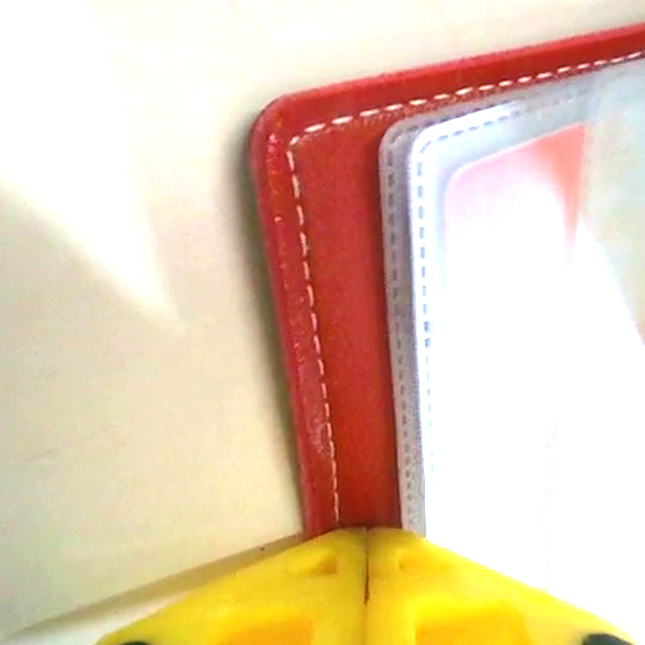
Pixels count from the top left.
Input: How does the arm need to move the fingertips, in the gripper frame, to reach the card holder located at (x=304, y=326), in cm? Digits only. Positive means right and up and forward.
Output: (-1, 4, 0)
